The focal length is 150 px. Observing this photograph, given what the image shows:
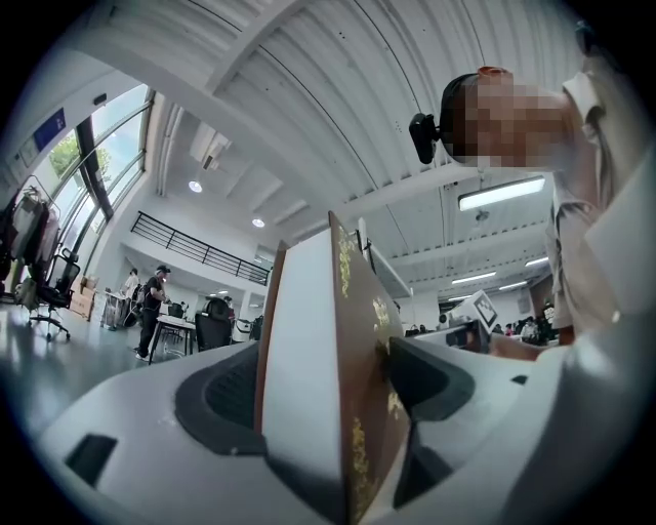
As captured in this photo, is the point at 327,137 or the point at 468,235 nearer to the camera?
the point at 327,137

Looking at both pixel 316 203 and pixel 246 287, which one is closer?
pixel 316 203

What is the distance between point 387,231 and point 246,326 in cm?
552.9

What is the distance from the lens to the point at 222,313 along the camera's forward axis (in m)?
1.123

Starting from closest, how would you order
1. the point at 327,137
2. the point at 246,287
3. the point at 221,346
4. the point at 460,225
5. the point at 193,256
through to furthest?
the point at 221,346
the point at 327,137
the point at 460,225
the point at 193,256
the point at 246,287

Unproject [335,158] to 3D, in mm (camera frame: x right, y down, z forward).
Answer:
(64, -1106, 1449)

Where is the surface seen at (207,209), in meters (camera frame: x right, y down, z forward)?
(-5.032, -2.206, 5.225)

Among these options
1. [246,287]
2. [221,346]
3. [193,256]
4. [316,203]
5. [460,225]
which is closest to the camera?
[221,346]

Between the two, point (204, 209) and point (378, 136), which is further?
point (204, 209)

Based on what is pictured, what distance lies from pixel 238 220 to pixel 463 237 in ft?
26.096

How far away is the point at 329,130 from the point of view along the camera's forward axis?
1178mm

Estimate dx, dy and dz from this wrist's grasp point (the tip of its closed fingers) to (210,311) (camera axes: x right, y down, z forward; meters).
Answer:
(-1.039, 0.365, 1.006)

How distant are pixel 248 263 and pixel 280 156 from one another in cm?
623.8

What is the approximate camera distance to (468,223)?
2.016 m

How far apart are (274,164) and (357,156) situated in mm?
838

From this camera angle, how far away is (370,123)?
3.551 feet

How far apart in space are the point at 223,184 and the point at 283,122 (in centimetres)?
558.8

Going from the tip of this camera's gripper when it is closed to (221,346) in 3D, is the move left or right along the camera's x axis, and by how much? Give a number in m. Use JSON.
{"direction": "left", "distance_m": 0.894}

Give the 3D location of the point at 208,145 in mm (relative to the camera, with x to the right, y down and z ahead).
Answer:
(-3440, -3362, 3074)

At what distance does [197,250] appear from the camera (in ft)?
15.722

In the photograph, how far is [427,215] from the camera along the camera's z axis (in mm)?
2061

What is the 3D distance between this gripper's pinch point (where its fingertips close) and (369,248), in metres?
0.875

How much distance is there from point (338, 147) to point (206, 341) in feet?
7.317

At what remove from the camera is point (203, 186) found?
4.727 metres

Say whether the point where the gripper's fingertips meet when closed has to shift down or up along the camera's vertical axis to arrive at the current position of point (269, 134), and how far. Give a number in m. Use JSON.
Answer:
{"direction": "up", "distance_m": 1.207}

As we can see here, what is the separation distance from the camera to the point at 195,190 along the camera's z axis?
4.312 metres

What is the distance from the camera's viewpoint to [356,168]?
1.548 m
